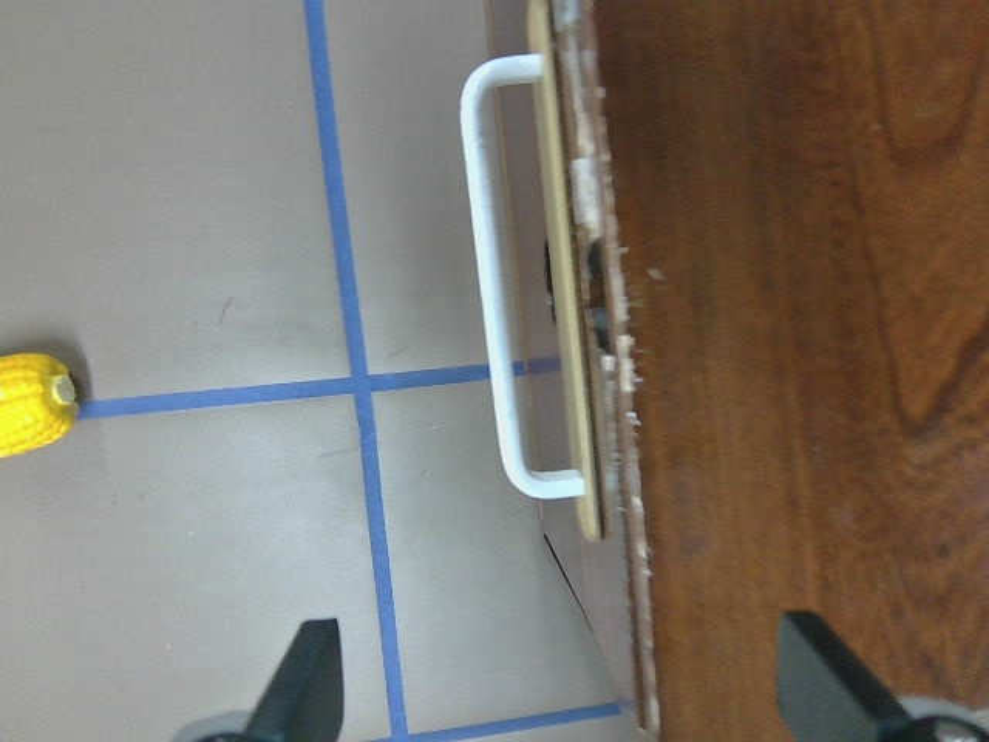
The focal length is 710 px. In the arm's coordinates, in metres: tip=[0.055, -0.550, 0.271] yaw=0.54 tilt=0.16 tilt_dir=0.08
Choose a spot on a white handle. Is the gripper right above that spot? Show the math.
White handle: pixel (510, 70)
Going straight down, the gripper lands at: (455, 390)
Offset right in the picture ≈ 0.009 m
Offset up in the picture ≈ 0.146 m
Picture right, in the arm's axes = (cos(yaw), sin(yaw)) = (cos(0.54), sin(0.54)) = (0.858, 0.514)
Picture up, in the arm's axes = (-sin(yaw), cos(yaw)) = (-0.514, 0.858)
Move = offset right × picture right + offset up × picture up = 0.009 × (0.858, 0.514) + 0.146 × (-0.514, 0.858) = (-0.067, 0.130) m
Target = tip + move = (0.055, -0.550) + (-0.067, 0.130) = (-0.012, -0.420) m
Distance to move = √((-0.067)² + 0.130²) = 0.146 m
Lined up (within 0.02 m)? 0.146 ≥ 0.02, so no
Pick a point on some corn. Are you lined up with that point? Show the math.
Corn: pixel (39, 408)
Going straight down, the gripper lands at: (455, 390)
Offset right in the picture ≈ -0.211 m
Offset up in the picture ≈ 0.008 m, after correcting for the viewing angle (in raw pixels, the point is below the landing spot)
Picture right, in the arm's axes = (cos(yaw), sin(yaw)) = (cos(0.54), sin(0.54)) = (0.858, 0.514)
Picture up, in the arm's axes = (-sin(yaw), cos(yaw)) = (-0.514, 0.858)
Move = offset right × picture right + offset up × picture up = -0.211 × (0.858, 0.514) + 0.008 × (-0.514, 0.858) = (-0.185, -0.102) m
Target = tip + move = (0.055, -0.550) + (-0.185, -0.102) = (-0.130, -0.652) m
Distance to move = √((-0.185)² + (-0.102)²) = 0.211 m
Lined up (within 0.02 m)? 0.211 ≥ 0.02, so no
